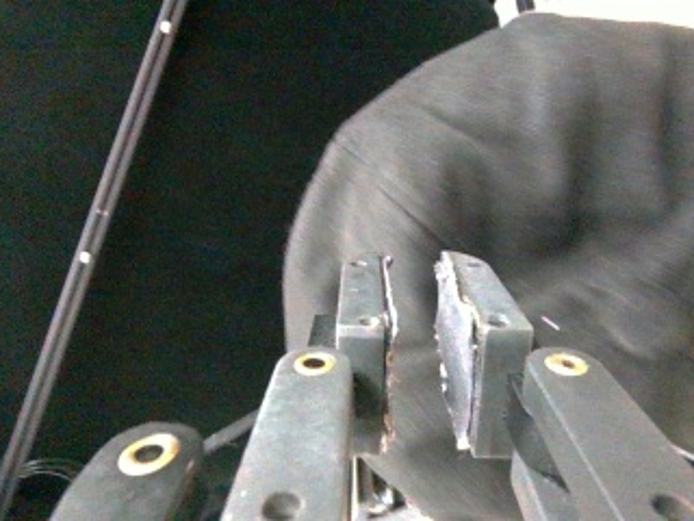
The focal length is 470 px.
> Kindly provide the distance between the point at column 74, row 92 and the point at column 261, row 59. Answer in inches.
Straight line: 15.6in.
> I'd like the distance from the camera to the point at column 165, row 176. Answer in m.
1.103m, roughly.
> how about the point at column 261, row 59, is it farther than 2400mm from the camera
no
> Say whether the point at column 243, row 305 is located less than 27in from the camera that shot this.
no
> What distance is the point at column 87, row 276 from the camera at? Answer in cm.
The camera is 106.5cm from the point at column 87, row 276.
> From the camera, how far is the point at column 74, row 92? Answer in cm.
The depth is 99.2cm.
